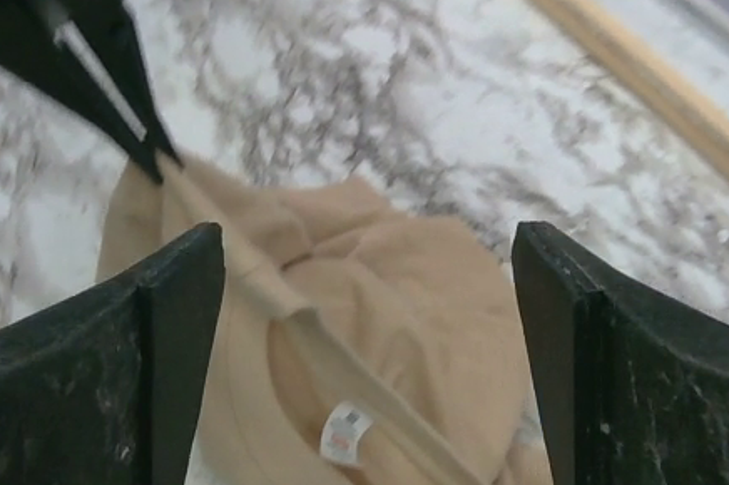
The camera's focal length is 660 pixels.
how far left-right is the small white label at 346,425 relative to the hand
20 mm left
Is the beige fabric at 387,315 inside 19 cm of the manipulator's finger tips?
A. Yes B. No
B
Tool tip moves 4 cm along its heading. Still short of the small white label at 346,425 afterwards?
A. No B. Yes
A
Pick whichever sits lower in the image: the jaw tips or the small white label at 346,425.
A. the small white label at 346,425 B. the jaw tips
A
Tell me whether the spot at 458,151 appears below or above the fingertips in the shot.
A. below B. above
B
